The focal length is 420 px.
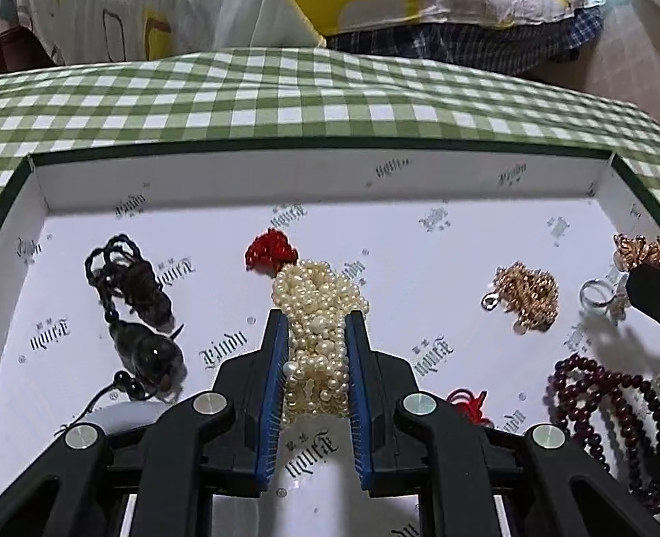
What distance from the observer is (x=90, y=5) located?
0.578 m

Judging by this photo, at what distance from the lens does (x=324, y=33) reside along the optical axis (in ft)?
1.257

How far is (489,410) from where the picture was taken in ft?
0.470

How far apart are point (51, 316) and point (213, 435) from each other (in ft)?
0.379

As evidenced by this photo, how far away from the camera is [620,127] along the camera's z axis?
1.217 feet

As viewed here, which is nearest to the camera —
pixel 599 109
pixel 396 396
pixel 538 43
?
pixel 396 396

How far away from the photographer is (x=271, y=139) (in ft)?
0.590

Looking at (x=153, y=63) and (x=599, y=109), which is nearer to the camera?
(x=153, y=63)

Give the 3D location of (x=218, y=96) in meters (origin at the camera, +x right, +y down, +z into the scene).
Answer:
(-0.075, -0.115, 0.260)

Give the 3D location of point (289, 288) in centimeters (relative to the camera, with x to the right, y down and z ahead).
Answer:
(-1.3, 0.7, 14.0)

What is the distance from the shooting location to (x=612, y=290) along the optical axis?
18.7 cm

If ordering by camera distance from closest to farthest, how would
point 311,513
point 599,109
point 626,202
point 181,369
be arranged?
point 311,513 → point 181,369 → point 626,202 → point 599,109

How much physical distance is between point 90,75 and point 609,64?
168.2cm

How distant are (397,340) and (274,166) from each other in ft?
0.307

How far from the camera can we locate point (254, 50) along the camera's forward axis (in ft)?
1.109

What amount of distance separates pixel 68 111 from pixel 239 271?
0.194m

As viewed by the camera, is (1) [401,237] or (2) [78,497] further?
(1) [401,237]

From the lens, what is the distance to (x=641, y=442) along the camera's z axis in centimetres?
12.7

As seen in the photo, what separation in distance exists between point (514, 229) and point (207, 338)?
159 mm

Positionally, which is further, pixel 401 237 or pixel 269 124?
pixel 269 124

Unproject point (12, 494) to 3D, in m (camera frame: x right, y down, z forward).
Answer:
(-0.053, 0.041, 0.048)

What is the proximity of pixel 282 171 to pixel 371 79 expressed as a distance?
202 mm

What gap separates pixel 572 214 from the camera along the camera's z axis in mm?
221
